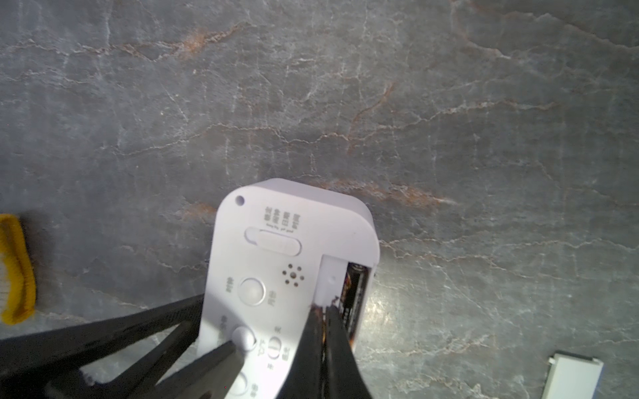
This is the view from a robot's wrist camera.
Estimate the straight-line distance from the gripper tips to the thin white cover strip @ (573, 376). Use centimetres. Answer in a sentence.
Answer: It's 16.3 cm.
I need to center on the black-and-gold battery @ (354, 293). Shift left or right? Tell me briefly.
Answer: Looks like right.
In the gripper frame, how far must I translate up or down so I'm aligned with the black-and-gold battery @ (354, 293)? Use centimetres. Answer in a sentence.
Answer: Shift 0.8 cm up to line up.
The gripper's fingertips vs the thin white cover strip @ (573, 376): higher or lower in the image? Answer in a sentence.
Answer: The gripper's fingertips are higher in the image.
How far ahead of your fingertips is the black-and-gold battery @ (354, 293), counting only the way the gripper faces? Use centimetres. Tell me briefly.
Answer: 0.7 cm more.
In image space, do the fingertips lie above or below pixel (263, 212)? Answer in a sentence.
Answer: In the shot, the fingertips are below pixel (263, 212).
